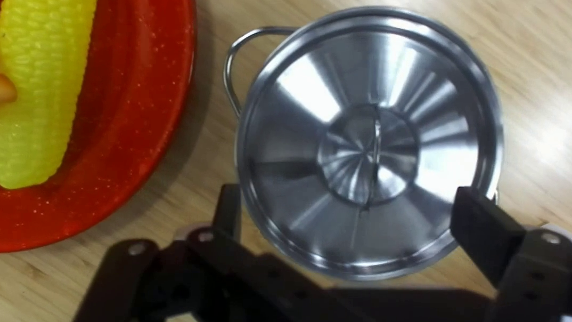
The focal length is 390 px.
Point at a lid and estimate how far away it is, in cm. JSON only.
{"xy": [370, 123], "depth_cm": 18.8}
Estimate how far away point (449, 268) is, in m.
0.248
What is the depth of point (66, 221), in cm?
23.1
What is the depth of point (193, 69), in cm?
21.1
